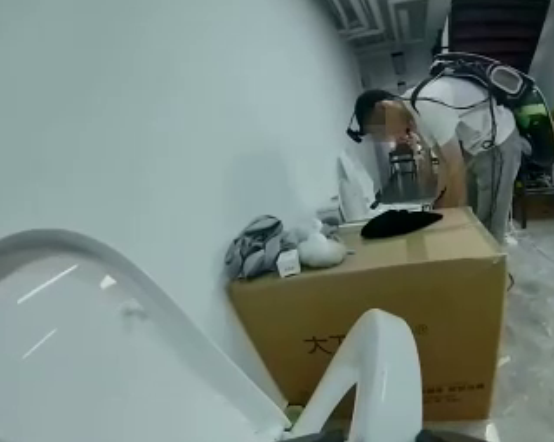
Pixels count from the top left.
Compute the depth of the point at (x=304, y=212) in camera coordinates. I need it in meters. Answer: 1.58 m
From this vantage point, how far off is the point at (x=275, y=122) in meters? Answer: 1.46 m
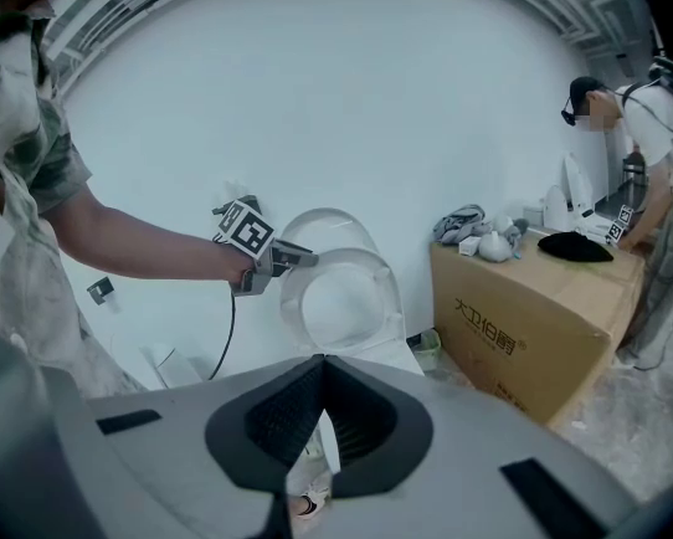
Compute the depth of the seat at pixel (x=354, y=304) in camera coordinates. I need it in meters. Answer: 0.72 m
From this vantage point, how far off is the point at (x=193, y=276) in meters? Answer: 0.28 m
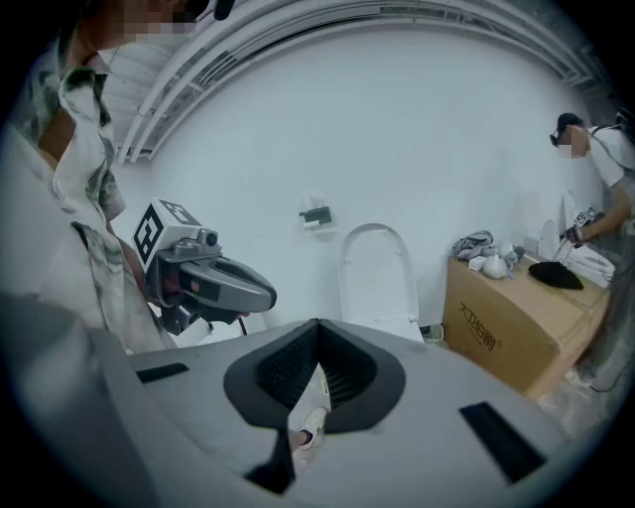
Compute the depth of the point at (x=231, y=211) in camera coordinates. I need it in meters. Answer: 1.21 m
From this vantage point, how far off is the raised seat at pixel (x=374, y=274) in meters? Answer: 0.79 m
